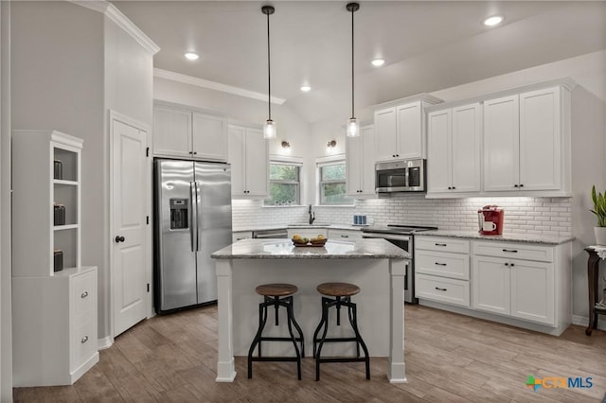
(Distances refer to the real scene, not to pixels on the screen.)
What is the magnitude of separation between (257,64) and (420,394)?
4.25 m

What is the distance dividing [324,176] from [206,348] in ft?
14.0

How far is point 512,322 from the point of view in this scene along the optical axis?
3949 mm

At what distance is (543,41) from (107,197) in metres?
4.77

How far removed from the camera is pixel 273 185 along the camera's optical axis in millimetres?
6648

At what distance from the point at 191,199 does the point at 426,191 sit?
123 inches

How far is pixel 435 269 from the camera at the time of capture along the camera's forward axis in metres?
4.50

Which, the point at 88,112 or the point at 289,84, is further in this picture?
the point at 289,84

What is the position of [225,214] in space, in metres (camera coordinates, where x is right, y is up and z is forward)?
(-1.06, -0.18, 4.94)

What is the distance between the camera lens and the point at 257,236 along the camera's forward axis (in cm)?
564

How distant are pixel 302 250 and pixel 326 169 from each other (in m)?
4.12

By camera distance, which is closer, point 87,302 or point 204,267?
point 87,302

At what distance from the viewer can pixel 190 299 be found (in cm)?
452

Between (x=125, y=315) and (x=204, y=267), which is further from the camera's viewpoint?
(x=204, y=267)

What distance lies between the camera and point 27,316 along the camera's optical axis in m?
2.68

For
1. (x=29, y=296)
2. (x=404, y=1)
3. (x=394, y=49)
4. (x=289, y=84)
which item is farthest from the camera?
(x=289, y=84)

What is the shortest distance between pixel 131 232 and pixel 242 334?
1.74 meters

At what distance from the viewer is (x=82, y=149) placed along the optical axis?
334 centimetres

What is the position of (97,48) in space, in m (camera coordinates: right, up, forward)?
(-1.93, 1.43, 3.37)

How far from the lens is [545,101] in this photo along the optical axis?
12.6ft

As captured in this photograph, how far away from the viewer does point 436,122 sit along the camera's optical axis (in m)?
4.75

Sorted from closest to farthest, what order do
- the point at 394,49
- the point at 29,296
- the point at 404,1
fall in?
the point at 29,296 < the point at 404,1 < the point at 394,49

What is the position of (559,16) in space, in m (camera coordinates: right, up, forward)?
(2.50, 1.81, 3.52)
